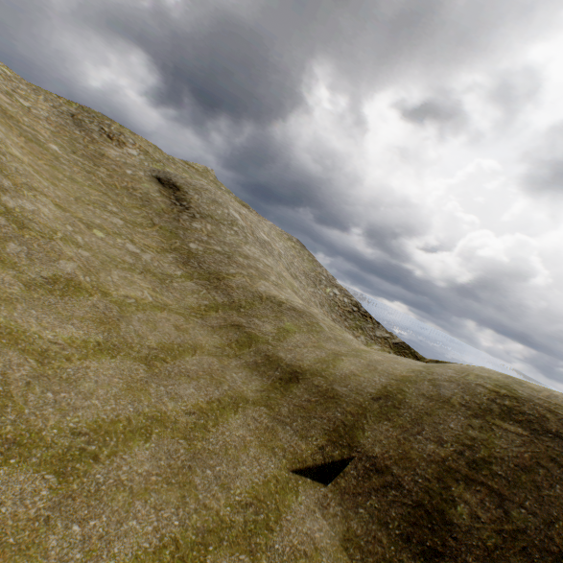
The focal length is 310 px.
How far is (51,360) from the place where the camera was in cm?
808

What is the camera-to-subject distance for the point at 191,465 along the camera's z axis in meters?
7.74

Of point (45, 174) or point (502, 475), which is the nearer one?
point (502, 475)

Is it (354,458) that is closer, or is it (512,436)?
(354,458)

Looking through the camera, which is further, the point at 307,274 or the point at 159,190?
the point at 307,274

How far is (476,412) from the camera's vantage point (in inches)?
449

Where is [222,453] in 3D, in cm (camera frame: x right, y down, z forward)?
(-163, 479, 846)

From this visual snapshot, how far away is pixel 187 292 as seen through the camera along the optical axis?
54.4ft

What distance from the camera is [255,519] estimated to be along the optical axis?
23.7 ft

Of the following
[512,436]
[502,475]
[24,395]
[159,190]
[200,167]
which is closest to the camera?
[24,395]

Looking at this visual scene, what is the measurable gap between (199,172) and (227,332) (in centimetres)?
5258

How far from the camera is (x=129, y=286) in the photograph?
13.7 metres

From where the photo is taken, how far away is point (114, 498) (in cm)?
620

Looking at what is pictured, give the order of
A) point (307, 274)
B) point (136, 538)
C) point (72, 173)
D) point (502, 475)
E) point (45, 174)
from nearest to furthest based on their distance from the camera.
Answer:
point (136, 538) < point (502, 475) < point (45, 174) < point (72, 173) < point (307, 274)

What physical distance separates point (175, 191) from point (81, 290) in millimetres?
20501

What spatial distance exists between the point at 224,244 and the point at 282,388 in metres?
14.9

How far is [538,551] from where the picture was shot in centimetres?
771

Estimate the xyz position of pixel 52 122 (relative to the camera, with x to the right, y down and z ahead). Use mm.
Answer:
(-19738, -13680, 26640)

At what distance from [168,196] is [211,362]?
20.5m

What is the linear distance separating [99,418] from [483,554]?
10.2 metres

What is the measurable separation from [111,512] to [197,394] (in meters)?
4.18

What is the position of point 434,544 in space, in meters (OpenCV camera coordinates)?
(3.91, 6.71, 7.71)

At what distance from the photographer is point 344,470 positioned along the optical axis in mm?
9097
